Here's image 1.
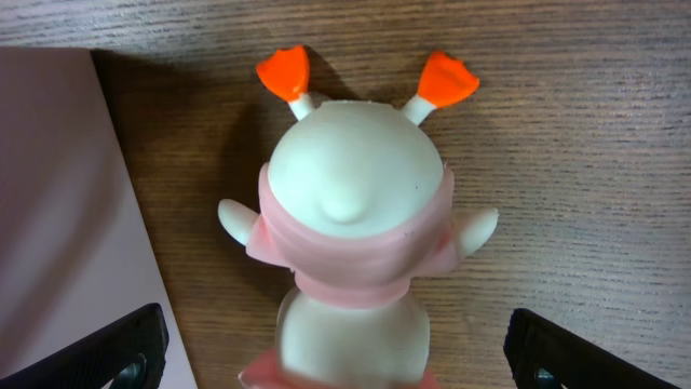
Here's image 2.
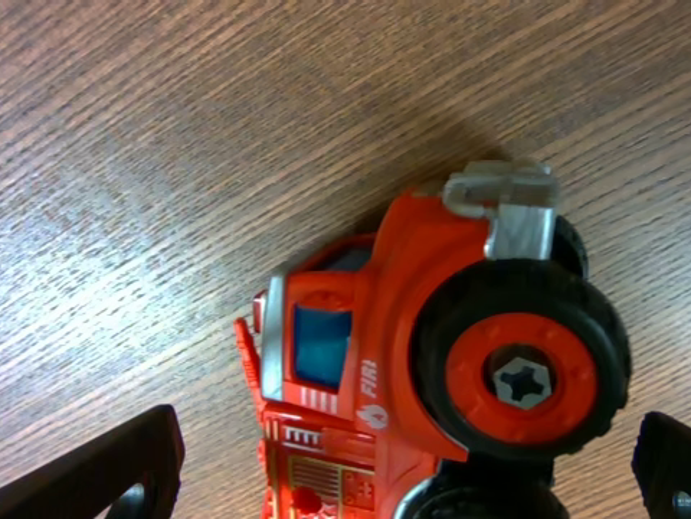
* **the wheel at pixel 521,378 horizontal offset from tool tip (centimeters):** right: 1.6
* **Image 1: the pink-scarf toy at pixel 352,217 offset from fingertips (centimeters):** right: 0.2, up: 3.5 and back: 0.5
